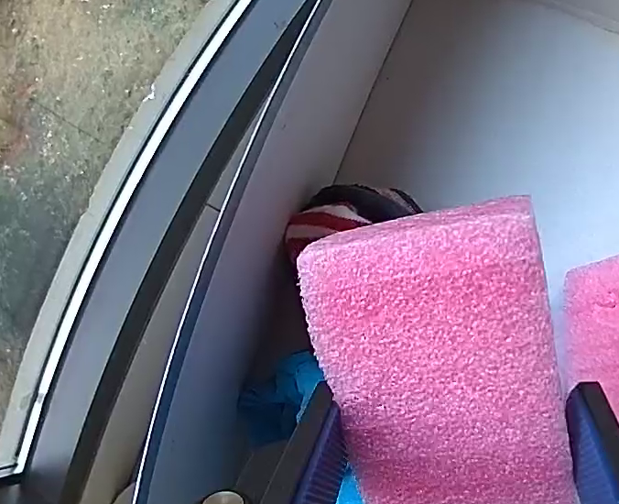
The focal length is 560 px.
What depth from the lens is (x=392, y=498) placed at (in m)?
0.110

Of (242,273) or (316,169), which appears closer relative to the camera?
(242,273)

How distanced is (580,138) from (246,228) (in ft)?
0.513

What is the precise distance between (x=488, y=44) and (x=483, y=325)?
0.192 metres

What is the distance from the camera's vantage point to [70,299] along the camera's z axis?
0.705m

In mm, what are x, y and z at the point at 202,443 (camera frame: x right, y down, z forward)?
(-39, 64, 182)

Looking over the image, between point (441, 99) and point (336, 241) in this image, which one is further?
point (441, 99)

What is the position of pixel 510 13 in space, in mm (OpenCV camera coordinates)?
(92, -117, 242)

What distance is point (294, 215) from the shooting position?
0.674 ft

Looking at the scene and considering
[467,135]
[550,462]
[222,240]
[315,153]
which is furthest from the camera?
[467,135]

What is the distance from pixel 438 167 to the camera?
0.240 metres

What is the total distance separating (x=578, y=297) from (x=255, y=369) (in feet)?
0.407

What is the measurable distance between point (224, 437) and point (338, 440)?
107 millimetres

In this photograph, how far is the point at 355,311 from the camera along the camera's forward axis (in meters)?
0.103

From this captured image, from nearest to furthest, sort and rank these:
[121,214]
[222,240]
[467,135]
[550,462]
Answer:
[550,462]
[222,240]
[467,135]
[121,214]

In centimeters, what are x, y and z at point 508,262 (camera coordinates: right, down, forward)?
(3.4, 0.2, 9.2)

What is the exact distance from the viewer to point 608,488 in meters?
0.075

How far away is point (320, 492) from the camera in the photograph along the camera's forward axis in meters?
0.092

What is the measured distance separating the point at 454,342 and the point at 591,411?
29 mm

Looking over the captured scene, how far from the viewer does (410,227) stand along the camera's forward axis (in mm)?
102

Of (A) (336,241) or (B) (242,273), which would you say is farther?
(B) (242,273)

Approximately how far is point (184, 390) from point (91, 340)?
0.577 metres

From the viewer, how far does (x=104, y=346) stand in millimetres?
669
